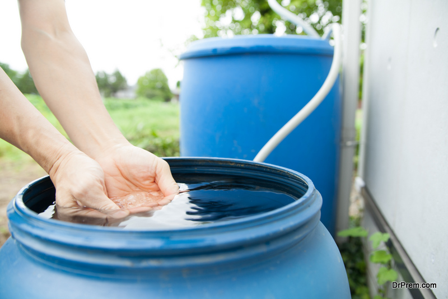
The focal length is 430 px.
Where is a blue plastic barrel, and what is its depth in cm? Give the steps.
Location: (264, 105)
Endpoints: (183, 53), (337, 155)
Size in pixels = sqrt((337 - 183)^2 + (155 - 53)^2) = 185 px
True size: about 68.2 cm
Depth = focal length * true size / size in pixels = 430 * 68.2 / 185 = 158.5 cm
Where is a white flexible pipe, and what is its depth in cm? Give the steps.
Location: (311, 103)
Endpoints: (262, 161), (340, 26)
Size in pixels = sqrt((340 - 262)^2 + (161 - 26)^2) = 156 px
True size: about 49.7 cm
Depth = focal length * true size / size in pixels = 430 * 49.7 / 156 = 137.0 cm
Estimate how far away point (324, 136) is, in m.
1.626
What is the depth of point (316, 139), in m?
1.605
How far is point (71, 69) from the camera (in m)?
1.182
